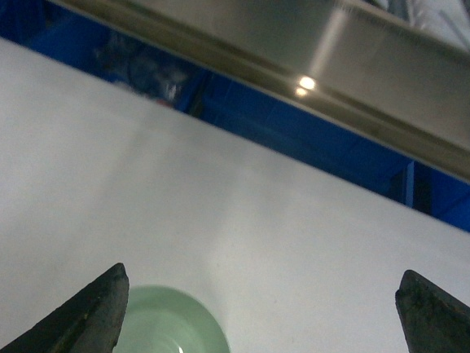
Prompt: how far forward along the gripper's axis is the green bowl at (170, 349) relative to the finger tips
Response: Still 9cm.

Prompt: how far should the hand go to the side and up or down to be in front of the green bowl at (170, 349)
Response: Shift 6cm left and 17cm down.

